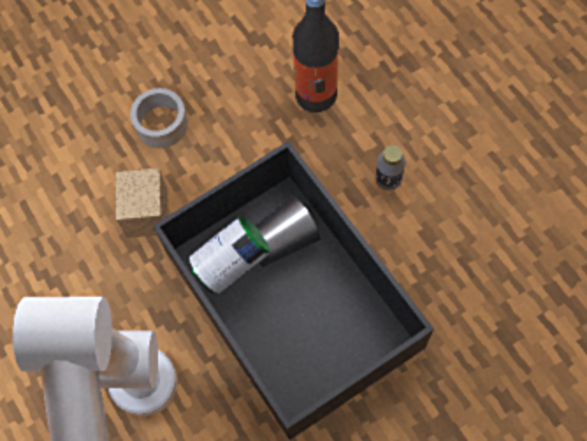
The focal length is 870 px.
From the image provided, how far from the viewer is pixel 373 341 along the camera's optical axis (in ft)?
4.63

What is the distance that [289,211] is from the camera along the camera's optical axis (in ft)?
4.63

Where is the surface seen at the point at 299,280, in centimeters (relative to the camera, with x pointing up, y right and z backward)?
(-9.9, 1.0, -145.4)

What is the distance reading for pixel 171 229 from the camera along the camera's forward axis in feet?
4.62

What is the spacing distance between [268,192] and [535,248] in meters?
0.45

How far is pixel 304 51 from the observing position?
55.19 inches

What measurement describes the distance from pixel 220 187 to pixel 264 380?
1.038ft

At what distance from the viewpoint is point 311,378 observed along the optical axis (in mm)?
1392

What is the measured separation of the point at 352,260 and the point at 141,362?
0.42 m

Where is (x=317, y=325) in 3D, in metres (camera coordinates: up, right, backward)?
(-0.171, 0.038, -1.424)

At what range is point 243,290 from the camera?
1.45 metres

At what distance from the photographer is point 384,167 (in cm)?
144.9

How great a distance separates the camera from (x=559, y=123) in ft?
5.09

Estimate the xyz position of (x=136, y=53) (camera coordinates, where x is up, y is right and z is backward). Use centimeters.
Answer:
(31.6, -29.8, -163.5)

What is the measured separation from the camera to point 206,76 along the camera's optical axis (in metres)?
1.61
